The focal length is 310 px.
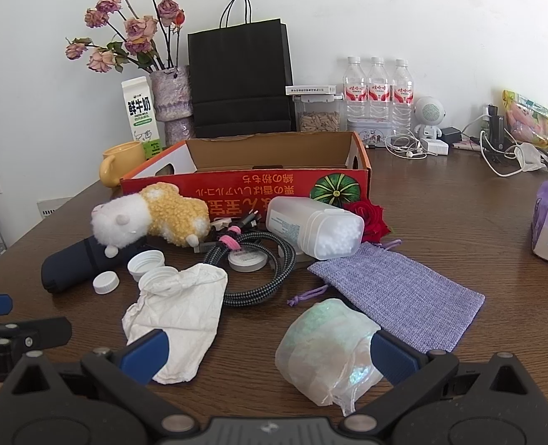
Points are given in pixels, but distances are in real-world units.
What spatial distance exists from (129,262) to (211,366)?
16.3cm

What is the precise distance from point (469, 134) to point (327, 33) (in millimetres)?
482

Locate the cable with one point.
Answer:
(287, 262)

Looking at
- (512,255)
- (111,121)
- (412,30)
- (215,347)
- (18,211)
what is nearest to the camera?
(215,347)

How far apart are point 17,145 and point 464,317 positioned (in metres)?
1.653

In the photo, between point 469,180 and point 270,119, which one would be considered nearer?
point 469,180

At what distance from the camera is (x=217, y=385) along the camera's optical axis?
0.189 meters

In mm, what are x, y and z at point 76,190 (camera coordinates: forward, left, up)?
(1102, 817, 155)

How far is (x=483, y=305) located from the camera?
229 millimetres

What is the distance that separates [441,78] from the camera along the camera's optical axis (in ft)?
2.301

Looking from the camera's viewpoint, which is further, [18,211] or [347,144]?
[18,211]

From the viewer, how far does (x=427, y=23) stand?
63.8 centimetres

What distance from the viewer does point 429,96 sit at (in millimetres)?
734

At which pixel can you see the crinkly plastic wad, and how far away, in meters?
(327, 354), 0.151 meters

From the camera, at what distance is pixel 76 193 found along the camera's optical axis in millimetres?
1111

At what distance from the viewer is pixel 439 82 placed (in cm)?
70.8

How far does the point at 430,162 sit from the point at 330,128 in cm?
25.1

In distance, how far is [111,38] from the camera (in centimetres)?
79.3

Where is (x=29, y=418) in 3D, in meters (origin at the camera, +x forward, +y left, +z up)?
(0.040, 0.052, -0.039)
